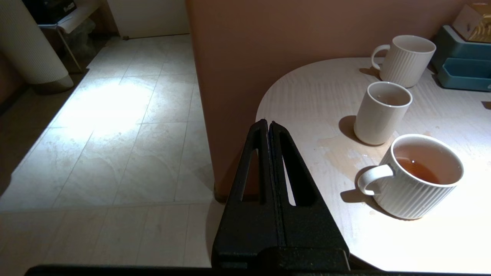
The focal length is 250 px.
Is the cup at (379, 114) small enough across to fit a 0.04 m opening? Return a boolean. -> False
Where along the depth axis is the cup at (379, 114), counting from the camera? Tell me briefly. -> Measured from the camera, the cup at (379, 114) is 41.0 cm away.
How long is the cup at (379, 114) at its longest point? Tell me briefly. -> Along its longest axis, the cup at (379, 114) measures 11.8 cm.
